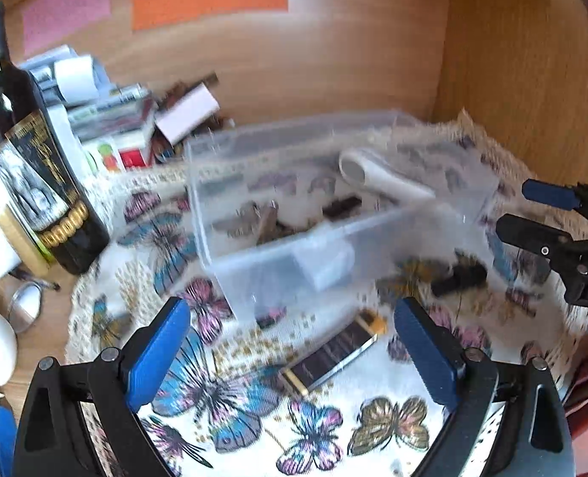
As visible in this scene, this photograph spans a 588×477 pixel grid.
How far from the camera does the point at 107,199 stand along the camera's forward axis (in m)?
0.233

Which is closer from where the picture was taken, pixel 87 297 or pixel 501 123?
pixel 87 297

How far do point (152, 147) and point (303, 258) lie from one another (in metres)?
0.233

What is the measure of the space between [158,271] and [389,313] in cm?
18.9

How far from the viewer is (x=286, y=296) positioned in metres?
0.176

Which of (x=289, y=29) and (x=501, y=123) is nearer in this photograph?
(x=289, y=29)

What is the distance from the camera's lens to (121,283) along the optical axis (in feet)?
0.623

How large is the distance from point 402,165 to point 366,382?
28.0 cm

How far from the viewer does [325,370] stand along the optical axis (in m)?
0.144

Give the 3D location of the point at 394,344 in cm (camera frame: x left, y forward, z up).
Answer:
(-7.0, 16.3, -7.5)

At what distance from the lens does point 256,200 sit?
0.270 m

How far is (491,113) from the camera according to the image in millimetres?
309

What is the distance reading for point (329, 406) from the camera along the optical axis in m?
0.136

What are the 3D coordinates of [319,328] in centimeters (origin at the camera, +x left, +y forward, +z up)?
(-1.8, 17.2, -6.2)

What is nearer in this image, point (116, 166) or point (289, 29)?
point (116, 166)

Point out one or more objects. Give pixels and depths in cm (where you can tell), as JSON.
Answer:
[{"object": "clear plastic bin", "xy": [335, 207]}, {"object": "dark wine bottle", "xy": [32, 161]}, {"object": "butterfly-print cloth", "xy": [335, 420], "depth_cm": 12.9}, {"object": "round metal lid", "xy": [26, 303]}, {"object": "white tube", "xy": [382, 179], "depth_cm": 25.1}]

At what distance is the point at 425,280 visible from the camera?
197 mm

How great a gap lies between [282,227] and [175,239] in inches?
3.98
